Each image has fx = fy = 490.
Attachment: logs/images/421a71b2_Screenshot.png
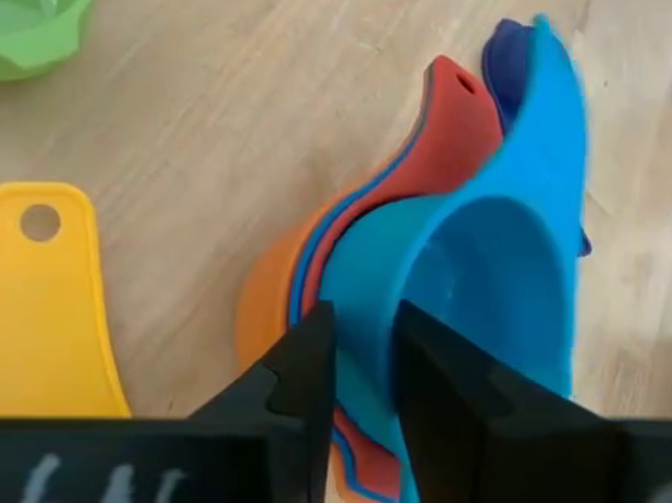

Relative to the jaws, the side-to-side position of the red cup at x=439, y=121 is 29 mm right.
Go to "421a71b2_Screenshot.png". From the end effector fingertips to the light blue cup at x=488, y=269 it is 58 mm.
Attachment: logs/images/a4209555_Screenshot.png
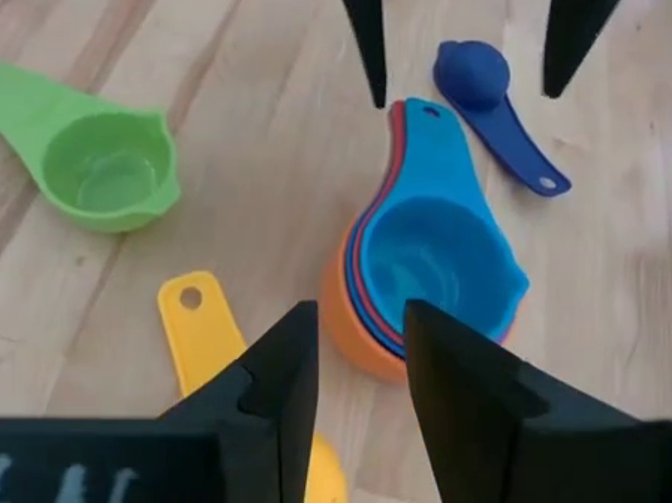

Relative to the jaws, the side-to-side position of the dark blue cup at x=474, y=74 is 95 mm right.
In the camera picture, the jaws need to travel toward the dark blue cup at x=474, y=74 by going up.
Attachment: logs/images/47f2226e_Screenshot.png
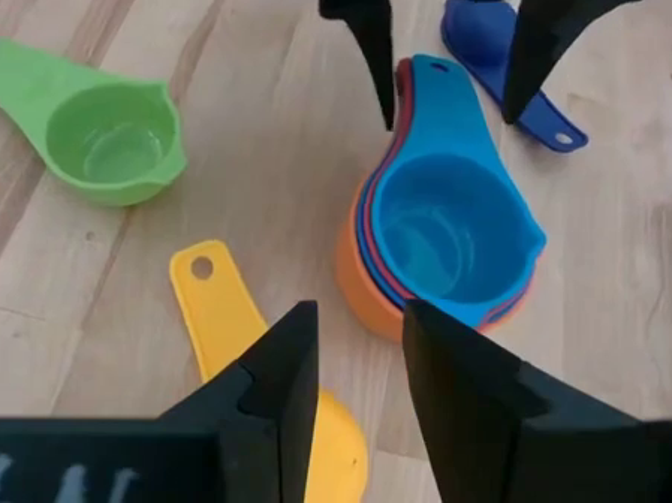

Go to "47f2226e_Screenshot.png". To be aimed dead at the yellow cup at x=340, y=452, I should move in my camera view down.
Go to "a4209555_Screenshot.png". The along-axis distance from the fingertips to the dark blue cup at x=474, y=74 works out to 237 mm.
